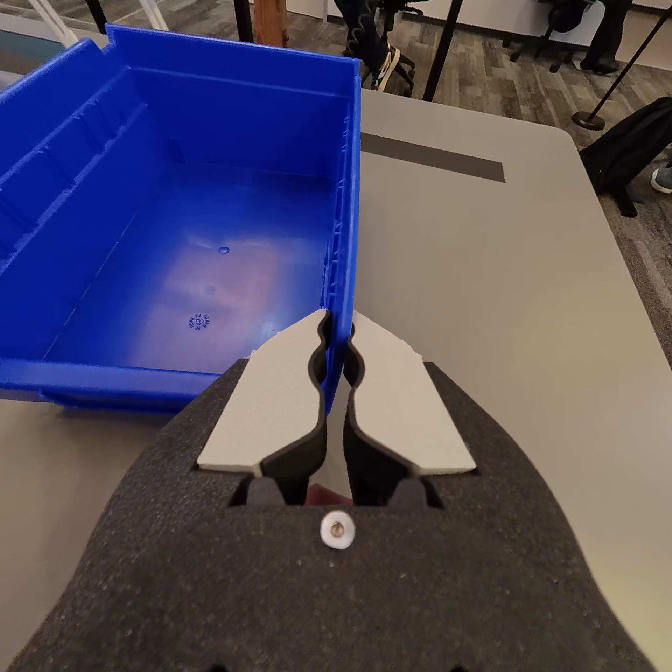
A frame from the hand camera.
**Question:** Range to the spot at pixel (566, 18), in centimeters?
**Answer:** 266.1 centimetres

**Question:** How far into the scene is the spot at pixel (234, 489), counting from the camera, in centimeters?
**Answer:** 5.9 centimetres

**Question:** depth of the spot at pixel (382, 272)
Give it in centimeters.
**Answer:** 26.1 centimetres

